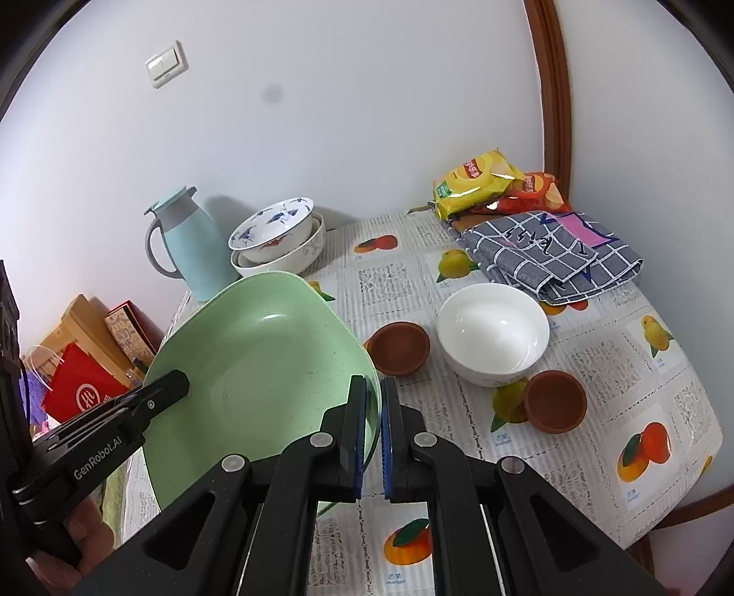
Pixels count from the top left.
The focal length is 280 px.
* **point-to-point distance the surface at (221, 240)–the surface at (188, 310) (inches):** 7
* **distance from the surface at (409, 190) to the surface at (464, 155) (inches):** 6
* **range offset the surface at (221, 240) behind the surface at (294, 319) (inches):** 14
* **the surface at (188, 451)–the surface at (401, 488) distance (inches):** 6
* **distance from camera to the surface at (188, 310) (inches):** 21
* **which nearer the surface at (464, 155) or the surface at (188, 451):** surface at (188, 451)
